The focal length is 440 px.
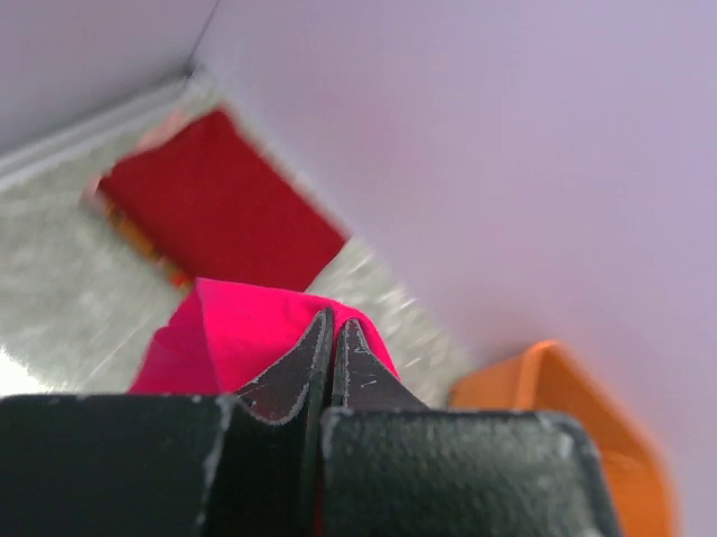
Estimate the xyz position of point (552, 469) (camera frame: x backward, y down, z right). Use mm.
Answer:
(-31, 14, 14)

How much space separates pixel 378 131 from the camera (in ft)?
1.92

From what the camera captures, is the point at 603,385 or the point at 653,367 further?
the point at 603,385

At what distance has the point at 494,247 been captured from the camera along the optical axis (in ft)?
2.00

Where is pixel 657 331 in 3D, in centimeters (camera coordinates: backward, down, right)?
(-57.6, 8.0, 39.9)

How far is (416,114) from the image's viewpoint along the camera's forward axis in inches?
21.54

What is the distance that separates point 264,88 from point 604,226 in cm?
48.8

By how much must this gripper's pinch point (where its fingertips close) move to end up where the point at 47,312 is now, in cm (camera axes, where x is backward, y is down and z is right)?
(-26.5, 2.2, -28.9)

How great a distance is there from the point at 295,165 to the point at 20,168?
1.140ft

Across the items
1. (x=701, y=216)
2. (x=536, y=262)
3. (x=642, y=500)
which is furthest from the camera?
(x=642, y=500)

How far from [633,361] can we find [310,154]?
55.6 cm

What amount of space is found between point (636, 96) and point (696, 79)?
4.7 centimetres

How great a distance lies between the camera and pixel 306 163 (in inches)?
26.43

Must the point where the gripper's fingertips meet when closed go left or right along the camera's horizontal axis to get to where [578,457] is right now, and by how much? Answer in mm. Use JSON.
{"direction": "right", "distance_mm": 22}

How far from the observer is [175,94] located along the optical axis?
0.62 m

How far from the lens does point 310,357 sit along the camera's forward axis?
4.02 inches

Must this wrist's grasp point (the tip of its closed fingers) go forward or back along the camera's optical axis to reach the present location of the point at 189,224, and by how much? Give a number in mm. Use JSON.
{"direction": "forward", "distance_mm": 315}

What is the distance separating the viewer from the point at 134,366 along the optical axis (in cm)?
44.4

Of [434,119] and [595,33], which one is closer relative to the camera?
[595,33]

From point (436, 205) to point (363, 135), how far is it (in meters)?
0.14

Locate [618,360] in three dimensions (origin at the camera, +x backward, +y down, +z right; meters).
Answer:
(-0.631, 0.130, 0.380)

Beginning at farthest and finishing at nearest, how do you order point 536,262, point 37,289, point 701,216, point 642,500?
point 642,500, point 536,262, point 701,216, point 37,289

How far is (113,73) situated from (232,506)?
60.7 cm

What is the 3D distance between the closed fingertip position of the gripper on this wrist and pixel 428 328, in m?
0.60

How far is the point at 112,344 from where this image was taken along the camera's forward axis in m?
0.44

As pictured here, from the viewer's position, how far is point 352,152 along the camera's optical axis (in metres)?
0.62

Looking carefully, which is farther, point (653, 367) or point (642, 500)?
point (642, 500)
